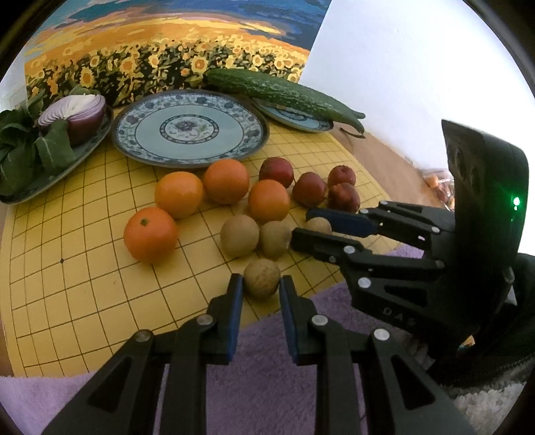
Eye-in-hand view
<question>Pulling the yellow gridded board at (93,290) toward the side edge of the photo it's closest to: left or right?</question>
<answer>Left</answer>
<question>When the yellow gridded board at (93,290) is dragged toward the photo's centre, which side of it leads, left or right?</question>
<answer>Right</answer>
